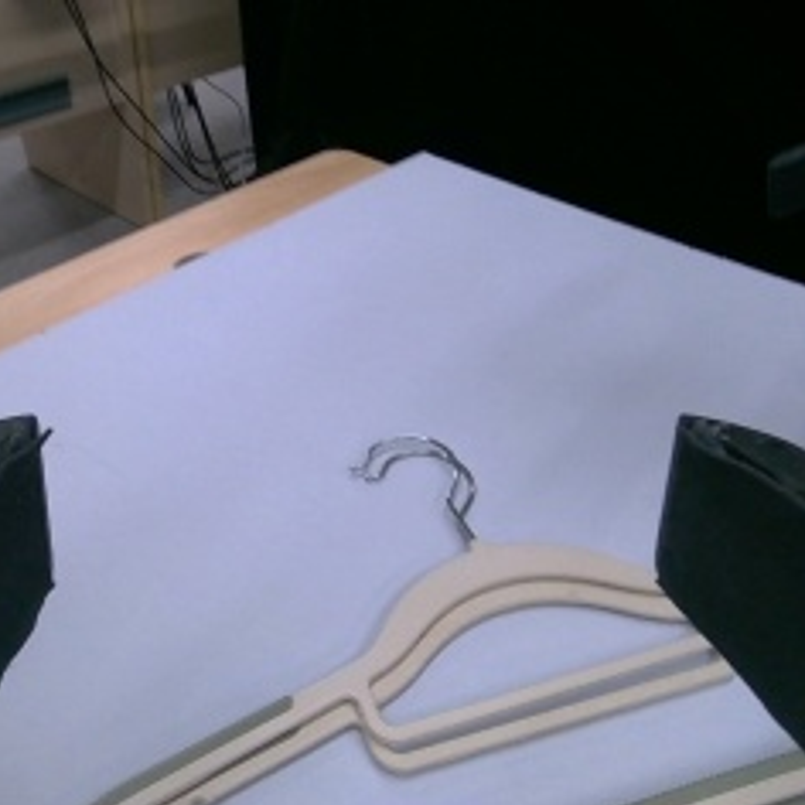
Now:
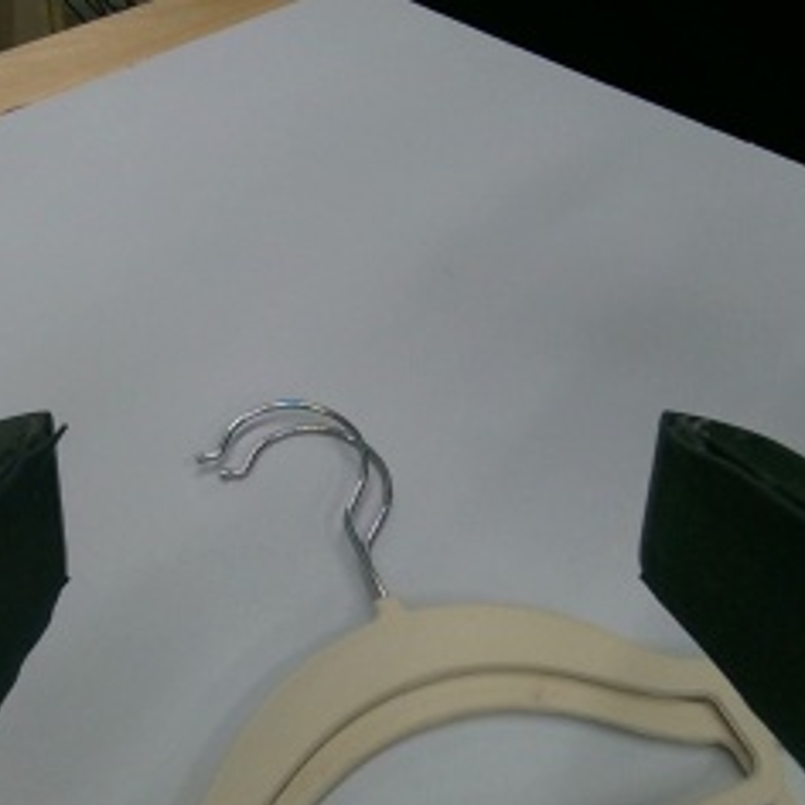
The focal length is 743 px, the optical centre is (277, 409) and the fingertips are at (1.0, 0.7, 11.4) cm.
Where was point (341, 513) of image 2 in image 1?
[444, 498]
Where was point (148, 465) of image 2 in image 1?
[319, 474]
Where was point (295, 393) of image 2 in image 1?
[408, 430]
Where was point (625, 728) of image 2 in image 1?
[629, 613]
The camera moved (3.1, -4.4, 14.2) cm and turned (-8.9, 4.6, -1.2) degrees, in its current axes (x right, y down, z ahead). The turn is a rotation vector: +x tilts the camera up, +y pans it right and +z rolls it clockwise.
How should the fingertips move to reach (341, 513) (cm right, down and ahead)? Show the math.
In image 1: (444, 498)
Lens distortion: small
Corrected for the turn = (444, 498) rotated by (8.9, -4.6, 1.2) degrees = (381, 384)
Disparity in y = 384 - 513 = -129 px
Pixels from centre = 384 - 409 = -25 px
Depth = (focal length × move down - pixels from centre × move ahead) / disparity = (743 × (-4.4) - (-25) × 14.2) / (-129) = (-3269.2 - (-355)) / (-129) = -2914.2 / (-129) = 22.6 cm
Right of the camera = (x - centre x) × depth / focal length = (341 - 277) × 22.6 / 743 = 1.9 cm
Down from the camera = (y - centre y) × depth / focal length = (513 - 409) × 22.6 / 743 = 3.2 cm
From the fingertips = (right, down, depth) - fingertips = (1.9, 3.2, 22.6) - (1.0, 0.7, 11.4) = (0.9, 2.5, 11.2) cm
Would closing now pinch that exact spot? no
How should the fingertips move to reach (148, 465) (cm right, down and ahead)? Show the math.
In image 1: (319, 474)
Lens distortion: small
Corrected for the turn = (319, 474) rotated by (8.9, -4.6, 1.2) degrees = (259, 359)
Disparity in x = 259 - 148 = 111 px
Pixels from centre = 259 - 277 = -18 px
Depth = (focal length × move right - pixels from centre × move ahead) / disparity = (743 × 3.1 - (-18) × 14.2) / 111 = (2303.3 - (-255.6)) / 111 = 2558.9 / 111 = 23.1 cm
Right of the camera = (x - centre x) × depth / focal length = (148 - 277) × 23.1 / 743 = -4.0 cm
Down from the camera = (y - centre y) × depth / focal length = (465 - 409) × 23.1 / 743 = 1.7 cm
From the fingertips = (right, down, depth) - fingertips = (-4.0, 1.7, 23.1) - (1.0, 0.7, 11.4) = (-5.0, 1.0, 11.7) cm
Would closing now pinch that exact spot? no
